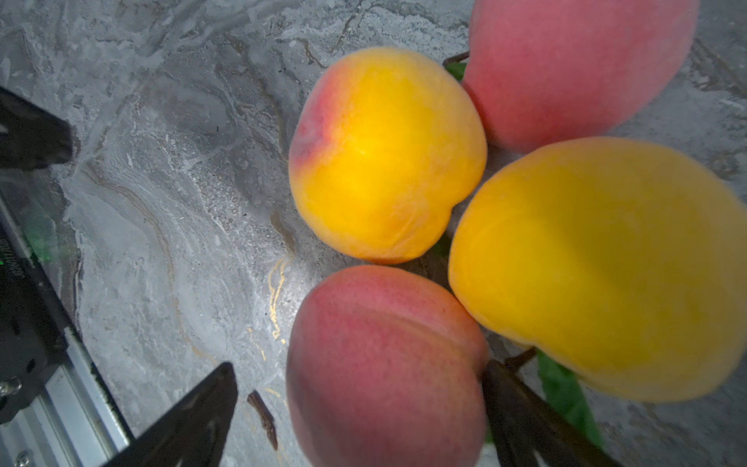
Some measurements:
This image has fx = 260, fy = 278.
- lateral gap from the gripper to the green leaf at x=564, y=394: 6.4 cm to the right
